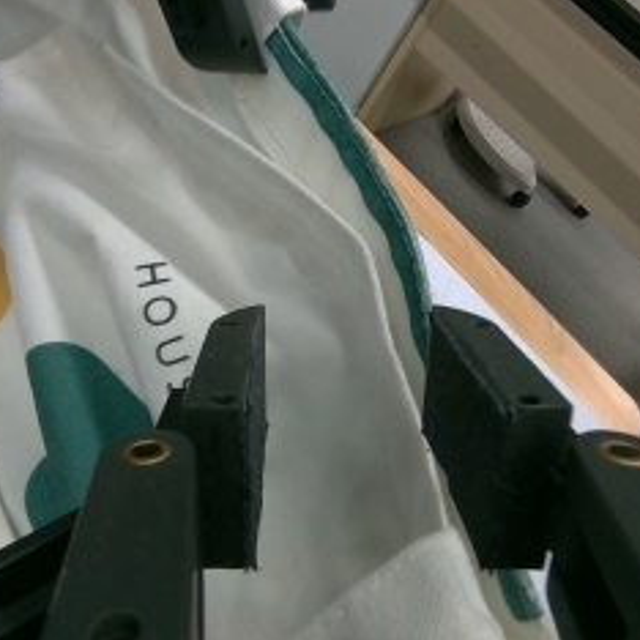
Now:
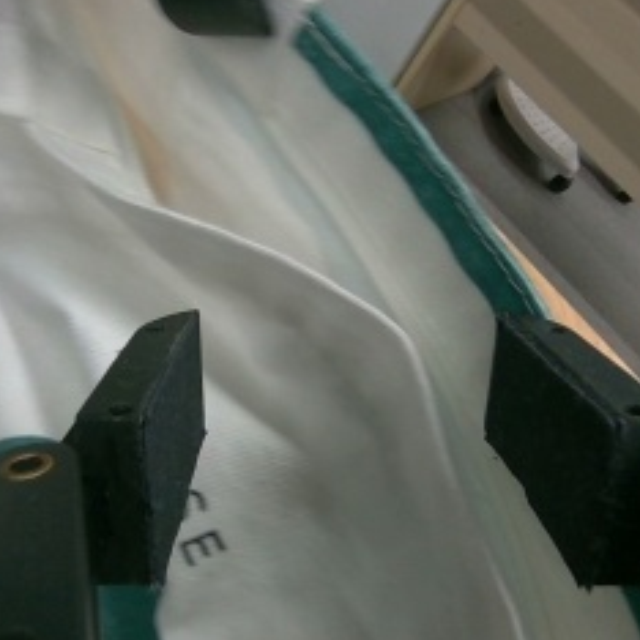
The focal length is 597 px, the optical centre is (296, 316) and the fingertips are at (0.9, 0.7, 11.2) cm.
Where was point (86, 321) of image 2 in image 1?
[108, 243]
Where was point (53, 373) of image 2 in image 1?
[81, 292]
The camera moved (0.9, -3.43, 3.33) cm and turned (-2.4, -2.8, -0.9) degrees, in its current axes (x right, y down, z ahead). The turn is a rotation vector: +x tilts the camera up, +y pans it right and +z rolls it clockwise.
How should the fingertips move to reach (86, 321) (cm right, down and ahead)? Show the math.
Match in image 1: (108, 243)
Lens distortion: small
Corrected for the turn = (108, 243) rotated by (2.4, 2.8, 0.9) degrees = (140, 216)
Parallax in y = 216 - 321 = -105 px
Pixels from centre = 216 - 316 = -100 px
Depth = (focal length * move down - pixels from centre * move ahead) / parallax = (597 * (-3.43) - (-100) * 3.33) / (-105) = (-2047.71 - (-333)) / (-105) = -1714.71 / (-105) = 16.3 cm
Right of the camera = (x - centre x) * depth / focal length = (86 - 296) * 16.3 / 597 = -5.7 cm
Down from the camera = (y - centre y) * depth / focal length = (321 - 316) * 16.3 / 597 = 0.1 cm
Offset = (right, down, depth) - fingertips = (-5.7, 0.1, 16.3) - (0.9, 0.7, 11.2) = (-6.6, -0.6, 5.1) cm
Is that point where the fingertips would close? no
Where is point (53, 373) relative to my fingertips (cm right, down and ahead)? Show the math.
Match in image 1: (81, 292)
Lens distortion: small
Corrected for the turn = (81, 292) rotated by (2.4, 2.8, 0.9) degrees = (113, 264)
Parallax in y = 264 - 373 = -109 px
Pixels from centre = 264 - 316 = -52 px
Depth = (focal length * move down - pixels from centre * move ahead) / parallax = (597 * (-3.43) - (-52) * 3.33) / (-109) = (-2047.71 - (-173.16)) / (-109) = -1874.55 / (-109) = 17.2 cm
Right of the camera = (x - centre x) * depth / focal length = (53 - 296) * 17.2 / 597 = -7.0 cm
Down from the camera = (y - centre y) * depth / focal length = (373 - 316) * 17.2 / 597 = 1.6 cm
Offset = (right, down, depth) - fingertips = (-7.0, 1.6, 17.2) - (0.9, 0.7, 11.2) = (-7.9, 0.9, 6.0) cm
Is that point where the fingertips would close? no
